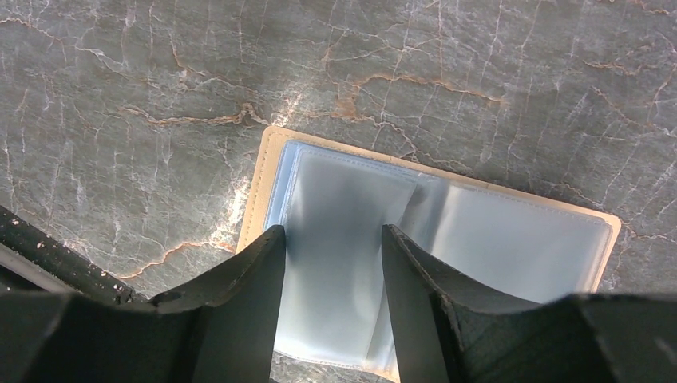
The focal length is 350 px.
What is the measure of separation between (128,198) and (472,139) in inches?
6.56

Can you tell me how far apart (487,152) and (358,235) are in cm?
6.8

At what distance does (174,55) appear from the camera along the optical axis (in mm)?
159

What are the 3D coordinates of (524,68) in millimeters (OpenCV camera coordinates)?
(80, -53, 146)

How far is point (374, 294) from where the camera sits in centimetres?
15.6

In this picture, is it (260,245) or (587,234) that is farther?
(587,234)

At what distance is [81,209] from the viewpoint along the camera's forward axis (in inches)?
6.86

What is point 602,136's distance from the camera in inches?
5.78

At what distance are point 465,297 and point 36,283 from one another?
0.227m

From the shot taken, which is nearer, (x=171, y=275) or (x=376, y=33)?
(x=376, y=33)

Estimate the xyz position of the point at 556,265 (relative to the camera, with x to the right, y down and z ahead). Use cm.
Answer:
(9.7, 3.2, 15.0)

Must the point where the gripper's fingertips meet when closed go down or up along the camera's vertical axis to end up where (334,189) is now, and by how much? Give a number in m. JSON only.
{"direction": "up", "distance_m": 0.019}

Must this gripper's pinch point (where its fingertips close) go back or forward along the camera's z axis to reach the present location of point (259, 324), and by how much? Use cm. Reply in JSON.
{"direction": "back", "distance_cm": 5.5}

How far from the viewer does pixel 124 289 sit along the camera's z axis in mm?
196

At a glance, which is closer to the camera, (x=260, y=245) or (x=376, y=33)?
(x=260, y=245)

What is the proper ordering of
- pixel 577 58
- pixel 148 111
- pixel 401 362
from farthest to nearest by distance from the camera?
pixel 148 111 → pixel 577 58 → pixel 401 362

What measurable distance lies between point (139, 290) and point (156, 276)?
0.013 meters

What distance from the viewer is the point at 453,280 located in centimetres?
8.6

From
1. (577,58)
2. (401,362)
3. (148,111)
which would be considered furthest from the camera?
(148,111)

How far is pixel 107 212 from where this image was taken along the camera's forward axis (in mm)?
173

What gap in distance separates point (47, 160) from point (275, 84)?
124 millimetres

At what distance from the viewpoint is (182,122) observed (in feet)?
0.535

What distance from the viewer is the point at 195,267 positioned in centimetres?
17.2

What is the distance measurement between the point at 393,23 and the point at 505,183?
86 millimetres

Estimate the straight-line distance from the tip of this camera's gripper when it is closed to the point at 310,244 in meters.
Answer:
0.013

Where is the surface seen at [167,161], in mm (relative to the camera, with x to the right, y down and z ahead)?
(-82, -15, 166)

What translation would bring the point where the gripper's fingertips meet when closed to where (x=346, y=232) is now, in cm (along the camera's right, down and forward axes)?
(0.5, 0.1, 0.4)
